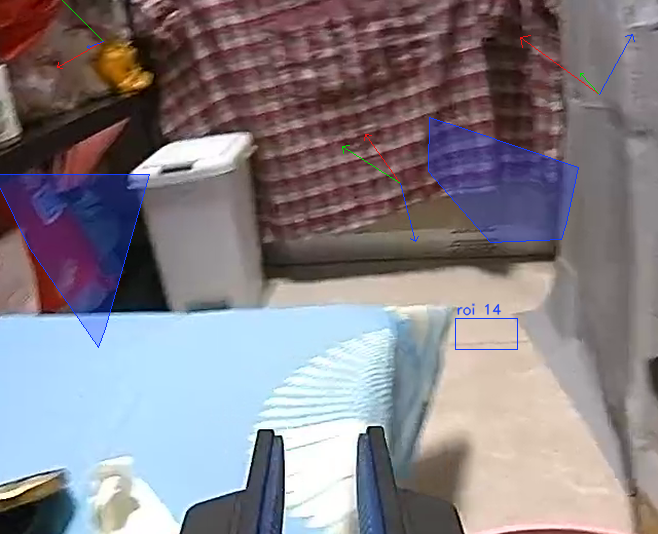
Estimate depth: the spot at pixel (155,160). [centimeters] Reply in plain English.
In camera coordinates, the spot at pixel (155,160) has a depth of 112cm.
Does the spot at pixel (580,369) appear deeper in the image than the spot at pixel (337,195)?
no
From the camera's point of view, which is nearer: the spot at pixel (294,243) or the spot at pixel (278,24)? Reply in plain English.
Of the spot at pixel (278,24) and the spot at pixel (294,243), the one nearer the lens is the spot at pixel (278,24).
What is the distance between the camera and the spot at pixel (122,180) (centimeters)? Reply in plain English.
The estimated depth of the spot at pixel (122,180) from the camera is 130cm.
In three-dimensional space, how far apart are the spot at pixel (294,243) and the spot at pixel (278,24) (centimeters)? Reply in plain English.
The segment joining the spot at pixel (294,243) and the spot at pixel (278,24) has a length of 49cm.
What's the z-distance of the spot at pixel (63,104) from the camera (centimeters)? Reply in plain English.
From where the picture was taken, the spot at pixel (63,104) is about 105cm away.
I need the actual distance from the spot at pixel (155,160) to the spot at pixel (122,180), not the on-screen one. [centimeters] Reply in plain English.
The direct distance between the spot at pixel (155,160) and the spot at pixel (122,180) works out to 22cm.
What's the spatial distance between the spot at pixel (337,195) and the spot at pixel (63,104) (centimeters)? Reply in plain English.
Going straight from the spot at pixel (337,195) to the spot at pixel (63,104) covers 57cm.
